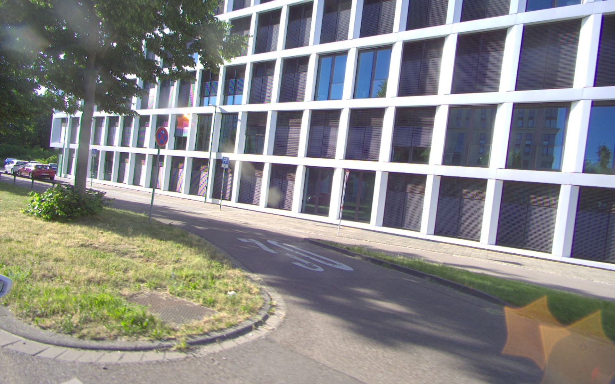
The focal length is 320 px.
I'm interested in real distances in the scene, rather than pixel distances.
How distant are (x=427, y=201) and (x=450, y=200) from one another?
1.07 meters

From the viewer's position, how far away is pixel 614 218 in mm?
12552

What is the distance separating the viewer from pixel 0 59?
11997 mm

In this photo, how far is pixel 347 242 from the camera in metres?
13.0

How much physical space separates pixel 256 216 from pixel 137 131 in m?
18.4

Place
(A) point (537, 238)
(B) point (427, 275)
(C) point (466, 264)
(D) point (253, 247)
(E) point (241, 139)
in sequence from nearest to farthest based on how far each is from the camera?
(B) point (427, 275) < (D) point (253, 247) < (C) point (466, 264) < (A) point (537, 238) < (E) point (241, 139)

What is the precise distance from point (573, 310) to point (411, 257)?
510 centimetres

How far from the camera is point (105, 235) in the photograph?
281 inches

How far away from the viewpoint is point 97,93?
9.59 meters

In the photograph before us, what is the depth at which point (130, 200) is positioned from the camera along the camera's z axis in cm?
2076

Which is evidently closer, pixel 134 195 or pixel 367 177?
pixel 134 195

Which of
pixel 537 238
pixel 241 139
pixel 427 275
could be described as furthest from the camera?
pixel 241 139

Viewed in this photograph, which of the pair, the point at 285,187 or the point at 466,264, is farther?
the point at 285,187

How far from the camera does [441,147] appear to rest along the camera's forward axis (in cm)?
1570

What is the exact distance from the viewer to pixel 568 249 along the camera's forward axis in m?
13.1

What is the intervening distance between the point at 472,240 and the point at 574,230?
3826mm

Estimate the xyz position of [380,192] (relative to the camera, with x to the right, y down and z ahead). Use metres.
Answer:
(3.88, -0.43, 17.26)

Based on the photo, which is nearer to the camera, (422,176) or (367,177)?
(422,176)

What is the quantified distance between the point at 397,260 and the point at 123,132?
31193mm

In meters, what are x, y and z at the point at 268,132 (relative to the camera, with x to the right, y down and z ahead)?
(-2.73, -4.46, 21.33)

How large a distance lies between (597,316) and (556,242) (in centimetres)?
899

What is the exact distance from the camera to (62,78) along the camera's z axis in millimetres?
9339

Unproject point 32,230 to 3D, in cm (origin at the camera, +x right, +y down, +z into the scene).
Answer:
(-586, 62, 670)
